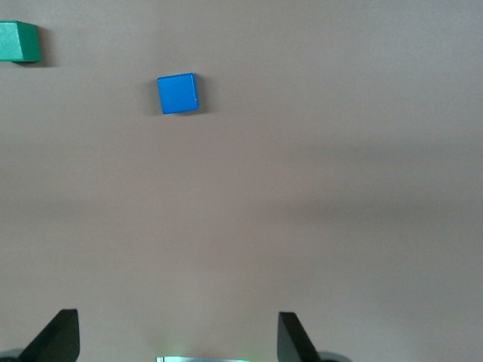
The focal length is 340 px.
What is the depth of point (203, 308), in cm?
65.1
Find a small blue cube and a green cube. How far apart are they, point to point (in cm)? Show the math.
Small blue cube: at (178, 88), depth: about 46.4 cm
Green cube: at (10, 40), depth: about 44.7 cm
Gap across the image: about 22.9 cm
Depth gap = 46.4 - 44.7 = 1.7 cm
Distance = sqrt(gap across the image^2 + depth gap^2) = sqrt(22.9^2 + 1.7^2) = 23.0 cm
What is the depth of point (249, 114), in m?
0.518
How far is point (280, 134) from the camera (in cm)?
52.7
